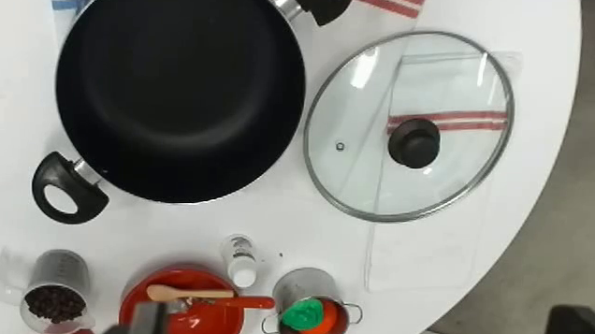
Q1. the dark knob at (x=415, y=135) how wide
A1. approximately 58 mm

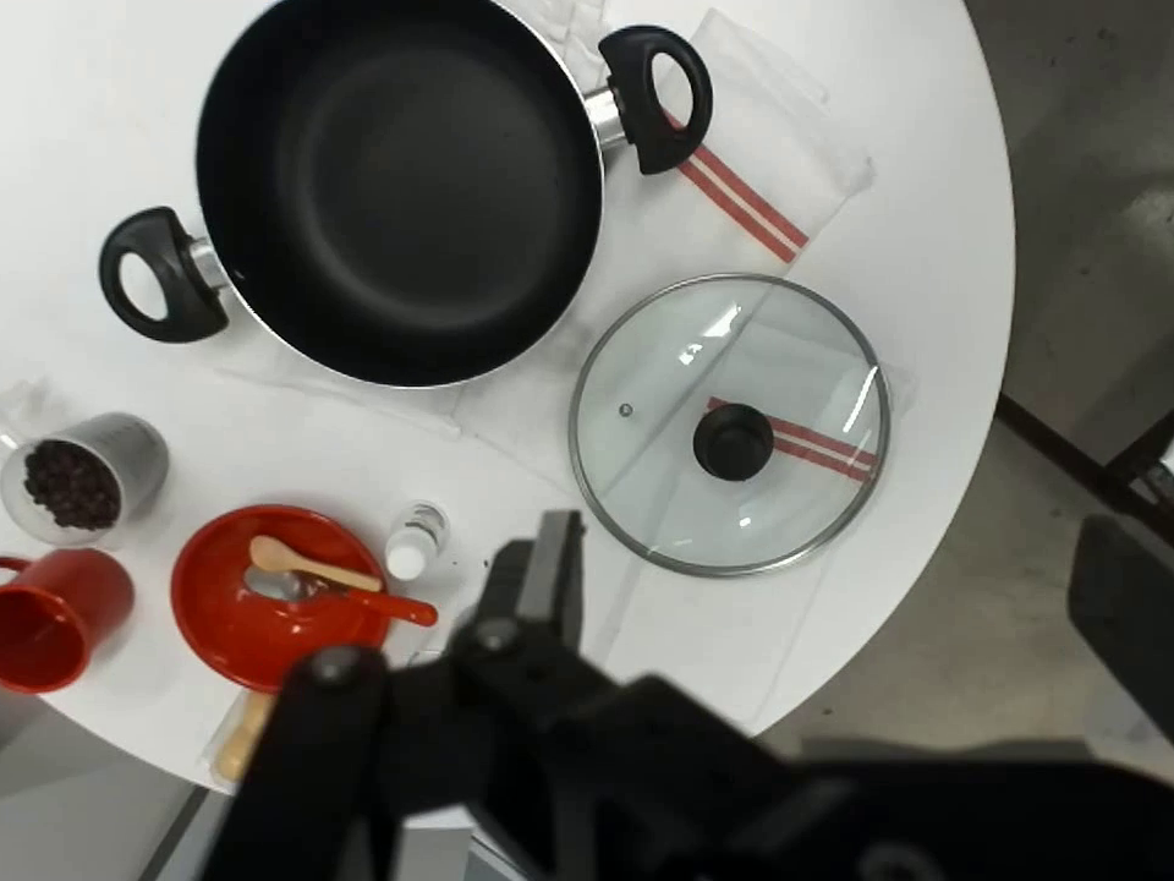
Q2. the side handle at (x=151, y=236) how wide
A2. approximately 57 mm

